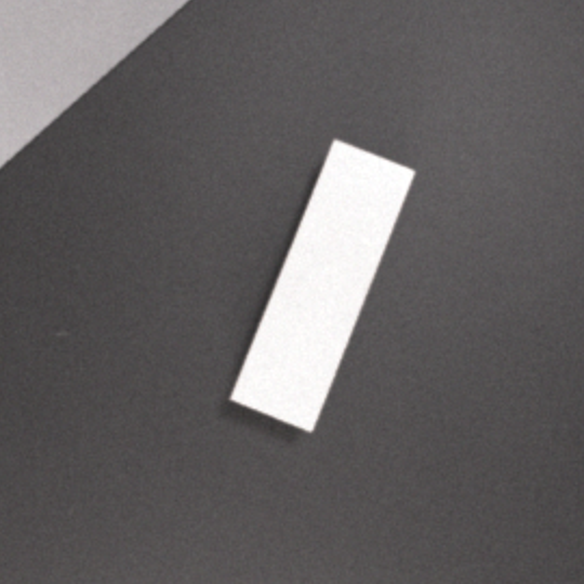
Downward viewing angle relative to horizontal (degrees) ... 89
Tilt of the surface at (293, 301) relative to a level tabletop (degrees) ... 0
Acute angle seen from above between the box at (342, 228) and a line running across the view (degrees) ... 68
